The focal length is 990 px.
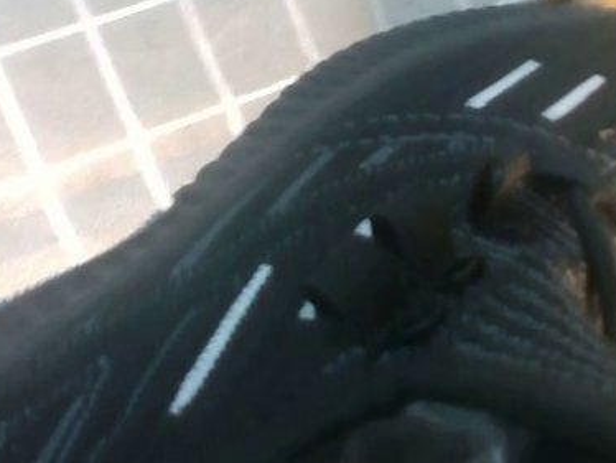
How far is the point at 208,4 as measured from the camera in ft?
1.302

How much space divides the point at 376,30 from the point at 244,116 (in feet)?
0.229

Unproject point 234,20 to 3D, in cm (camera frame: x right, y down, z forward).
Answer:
(-2.9, -8.4, 39.9)

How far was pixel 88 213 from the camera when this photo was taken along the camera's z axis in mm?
368

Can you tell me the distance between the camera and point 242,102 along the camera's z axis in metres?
0.394

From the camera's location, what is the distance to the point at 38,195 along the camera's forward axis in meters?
0.363

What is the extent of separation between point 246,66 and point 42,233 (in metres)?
0.105

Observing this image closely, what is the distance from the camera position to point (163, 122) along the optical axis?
0.383 m

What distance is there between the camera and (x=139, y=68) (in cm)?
38.3

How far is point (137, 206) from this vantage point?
0.374m

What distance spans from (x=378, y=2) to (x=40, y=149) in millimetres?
154

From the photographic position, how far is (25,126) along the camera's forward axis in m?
0.366

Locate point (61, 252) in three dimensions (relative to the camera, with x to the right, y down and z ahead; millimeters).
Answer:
(-91, 8, 362)

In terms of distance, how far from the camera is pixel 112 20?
0.383m

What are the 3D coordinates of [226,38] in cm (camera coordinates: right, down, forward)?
(-3.3, -7.7, 39.7)
